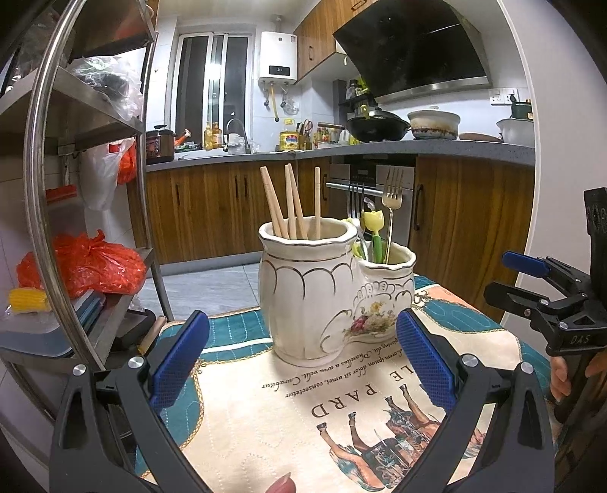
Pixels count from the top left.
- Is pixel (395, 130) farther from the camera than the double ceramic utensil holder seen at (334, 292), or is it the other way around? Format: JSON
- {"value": "pixel (395, 130)"}
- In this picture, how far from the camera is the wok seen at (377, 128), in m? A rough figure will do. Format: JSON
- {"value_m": 1.05}
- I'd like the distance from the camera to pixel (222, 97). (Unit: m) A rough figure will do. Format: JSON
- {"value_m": 1.76}
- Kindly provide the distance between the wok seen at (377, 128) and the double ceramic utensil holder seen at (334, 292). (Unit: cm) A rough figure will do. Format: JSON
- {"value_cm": 115}
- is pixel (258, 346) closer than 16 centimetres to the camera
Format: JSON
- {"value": false}
